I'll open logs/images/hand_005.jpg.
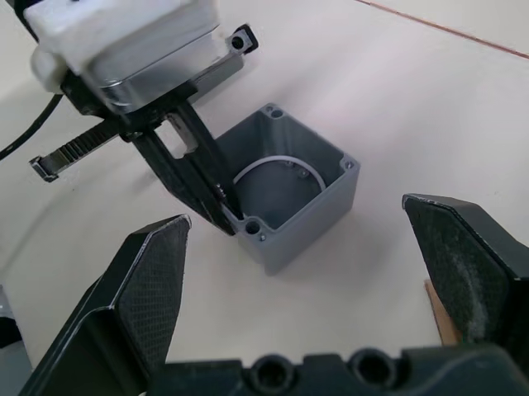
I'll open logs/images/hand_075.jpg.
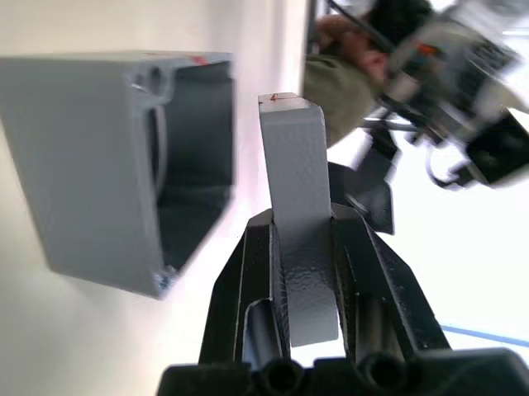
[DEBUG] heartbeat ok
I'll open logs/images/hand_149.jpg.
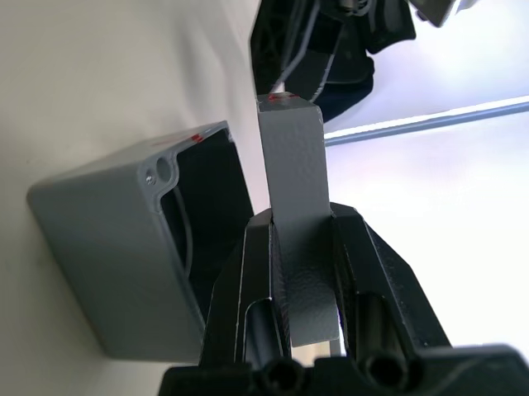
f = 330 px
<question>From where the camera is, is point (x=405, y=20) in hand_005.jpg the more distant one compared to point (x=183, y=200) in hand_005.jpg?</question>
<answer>yes</answer>
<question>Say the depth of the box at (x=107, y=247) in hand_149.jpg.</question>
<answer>0.105 m</answer>
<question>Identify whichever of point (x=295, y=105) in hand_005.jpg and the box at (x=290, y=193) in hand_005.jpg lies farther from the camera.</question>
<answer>point (x=295, y=105) in hand_005.jpg</answer>
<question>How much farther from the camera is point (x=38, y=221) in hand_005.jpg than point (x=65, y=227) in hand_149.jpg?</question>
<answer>0.128 m</answer>
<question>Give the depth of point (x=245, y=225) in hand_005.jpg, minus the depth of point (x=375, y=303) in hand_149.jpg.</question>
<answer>0.090 m</answer>
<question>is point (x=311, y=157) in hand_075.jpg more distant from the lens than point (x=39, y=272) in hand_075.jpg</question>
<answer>no</answer>
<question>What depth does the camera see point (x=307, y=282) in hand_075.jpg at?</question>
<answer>0.091 m</answer>
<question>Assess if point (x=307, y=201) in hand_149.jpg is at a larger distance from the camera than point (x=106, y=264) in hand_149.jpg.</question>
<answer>no</answer>
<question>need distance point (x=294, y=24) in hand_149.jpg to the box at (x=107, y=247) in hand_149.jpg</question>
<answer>0.137 m</answer>
